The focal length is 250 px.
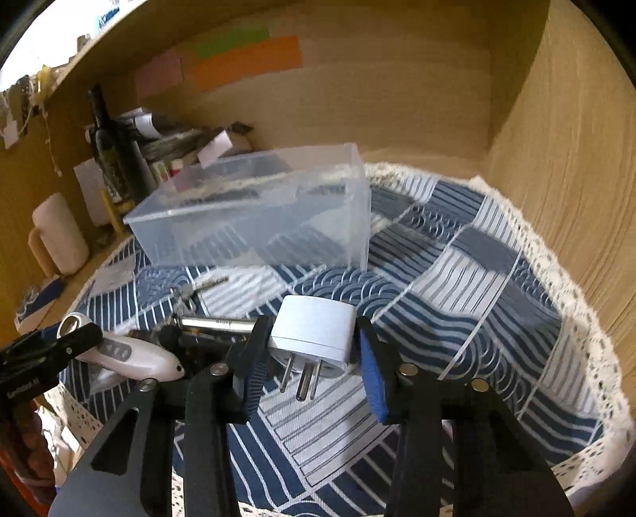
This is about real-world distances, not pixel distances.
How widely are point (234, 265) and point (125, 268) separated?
0.18m

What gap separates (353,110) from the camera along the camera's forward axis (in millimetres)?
338

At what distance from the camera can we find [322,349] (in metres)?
0.10

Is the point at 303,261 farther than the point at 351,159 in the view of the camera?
No

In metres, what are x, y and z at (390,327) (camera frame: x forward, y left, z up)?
(0.169, -0.057, -0.046)

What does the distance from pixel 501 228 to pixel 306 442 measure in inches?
12.01

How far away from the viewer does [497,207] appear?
0.25 m

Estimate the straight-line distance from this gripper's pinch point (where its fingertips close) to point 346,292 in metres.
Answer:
0.08

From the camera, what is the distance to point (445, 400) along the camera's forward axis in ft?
0.21

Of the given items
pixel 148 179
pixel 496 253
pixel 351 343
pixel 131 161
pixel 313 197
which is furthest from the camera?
pixel 148 179

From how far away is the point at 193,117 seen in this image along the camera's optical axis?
1.251ft

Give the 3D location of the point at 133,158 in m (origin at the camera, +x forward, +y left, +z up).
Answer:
(0.309, 0.308, 0.182)

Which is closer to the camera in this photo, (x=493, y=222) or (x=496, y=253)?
(x=496, y=253)

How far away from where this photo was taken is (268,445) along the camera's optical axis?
114 millimetres

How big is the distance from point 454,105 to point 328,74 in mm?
208

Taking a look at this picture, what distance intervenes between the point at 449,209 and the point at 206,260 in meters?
0.30

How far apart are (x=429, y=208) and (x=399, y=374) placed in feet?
0.86

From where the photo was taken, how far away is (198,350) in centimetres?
15.7

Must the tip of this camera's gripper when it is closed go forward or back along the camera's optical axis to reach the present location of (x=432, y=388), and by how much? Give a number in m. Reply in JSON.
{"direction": "back", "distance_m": 0.064}

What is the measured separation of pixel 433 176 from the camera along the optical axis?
1.028 feet

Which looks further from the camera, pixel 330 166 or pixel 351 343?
pixel 330 166

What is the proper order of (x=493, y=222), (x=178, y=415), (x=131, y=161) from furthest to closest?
(x=131, y=161)
(x=493, y=222)
(x=178, y=415)

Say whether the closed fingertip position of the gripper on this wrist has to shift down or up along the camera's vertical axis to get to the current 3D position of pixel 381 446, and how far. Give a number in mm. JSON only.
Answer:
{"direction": "down", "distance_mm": 62}

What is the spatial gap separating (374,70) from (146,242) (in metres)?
0.40

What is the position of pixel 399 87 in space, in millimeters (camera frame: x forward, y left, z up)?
(292, -136, 276)

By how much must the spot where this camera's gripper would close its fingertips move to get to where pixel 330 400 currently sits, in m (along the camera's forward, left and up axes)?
(0.004, -0.010, -0.047)

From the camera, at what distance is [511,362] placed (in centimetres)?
11.5
